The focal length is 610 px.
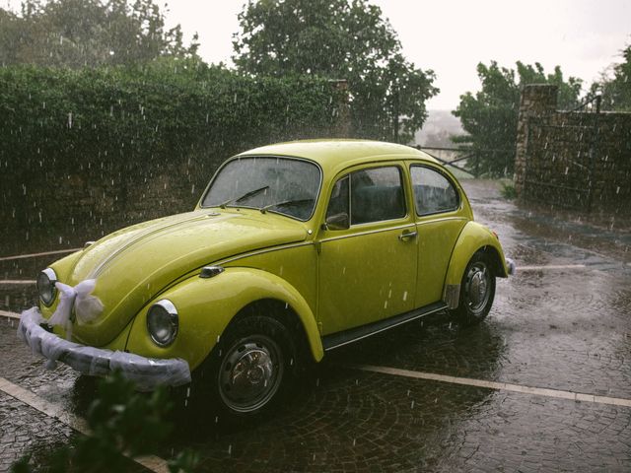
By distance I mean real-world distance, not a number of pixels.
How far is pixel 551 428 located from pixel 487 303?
228 centimetres

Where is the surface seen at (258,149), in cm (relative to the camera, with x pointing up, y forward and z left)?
(79, 547, 51)

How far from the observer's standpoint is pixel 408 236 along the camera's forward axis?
16.9 feet

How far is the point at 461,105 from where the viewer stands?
27.5m

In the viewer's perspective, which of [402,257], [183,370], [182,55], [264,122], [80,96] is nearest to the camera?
[183,370]

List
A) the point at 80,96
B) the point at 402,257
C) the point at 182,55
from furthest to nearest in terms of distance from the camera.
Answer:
the point at 182,55
the point at 80,96
the point at 402,257

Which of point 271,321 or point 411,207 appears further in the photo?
point 411,207

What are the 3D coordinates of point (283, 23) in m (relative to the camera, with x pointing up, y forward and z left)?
(7.95, 22.64, 1.19)

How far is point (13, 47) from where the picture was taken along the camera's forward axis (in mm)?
37562

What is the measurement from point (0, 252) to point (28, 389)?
222 inches

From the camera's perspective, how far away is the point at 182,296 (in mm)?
3705

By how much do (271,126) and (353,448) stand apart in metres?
11.7

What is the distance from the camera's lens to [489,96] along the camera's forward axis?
27.9 meters

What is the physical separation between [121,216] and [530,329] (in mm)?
8652

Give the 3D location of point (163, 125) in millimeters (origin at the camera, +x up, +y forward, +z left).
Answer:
(2266, 12414, 3112)

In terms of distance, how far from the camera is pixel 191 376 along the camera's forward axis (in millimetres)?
3725

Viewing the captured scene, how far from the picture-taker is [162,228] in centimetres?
452

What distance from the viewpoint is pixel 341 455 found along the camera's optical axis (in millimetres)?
3682

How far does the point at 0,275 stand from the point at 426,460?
647cm

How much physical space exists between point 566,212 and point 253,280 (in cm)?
1222

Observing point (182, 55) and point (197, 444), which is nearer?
point (197, 444)

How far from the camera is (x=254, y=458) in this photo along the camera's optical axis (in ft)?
11.9

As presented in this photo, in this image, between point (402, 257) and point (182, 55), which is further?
point (182, 55)
